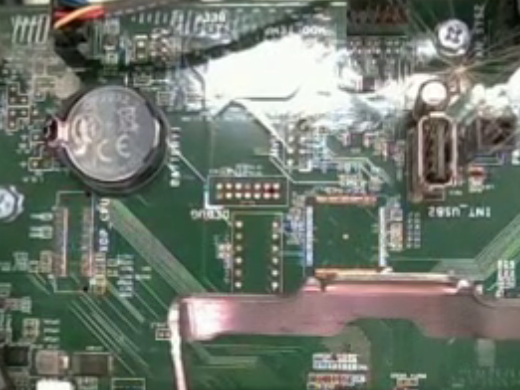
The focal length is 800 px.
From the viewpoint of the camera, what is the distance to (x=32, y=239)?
0.550ft

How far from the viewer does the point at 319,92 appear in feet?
0.557

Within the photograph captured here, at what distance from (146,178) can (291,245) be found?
33 millimetres

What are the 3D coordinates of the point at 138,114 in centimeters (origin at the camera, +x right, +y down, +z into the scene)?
(-2.5, -1.6, 16.5)

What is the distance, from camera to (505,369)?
0.159 metres

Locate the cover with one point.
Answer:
(391, 305)

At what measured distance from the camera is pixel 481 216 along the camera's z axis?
0.164m

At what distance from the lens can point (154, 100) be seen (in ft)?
0.559

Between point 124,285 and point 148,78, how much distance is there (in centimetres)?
4.4

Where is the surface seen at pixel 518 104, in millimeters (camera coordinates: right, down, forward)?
(54, -19, 168)

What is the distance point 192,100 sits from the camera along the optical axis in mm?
171

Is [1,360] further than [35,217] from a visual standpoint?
No

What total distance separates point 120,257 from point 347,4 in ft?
0.235

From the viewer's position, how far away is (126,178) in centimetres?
16.3

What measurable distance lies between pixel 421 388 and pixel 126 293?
0.210 ft

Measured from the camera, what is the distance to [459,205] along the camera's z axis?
16.5cm
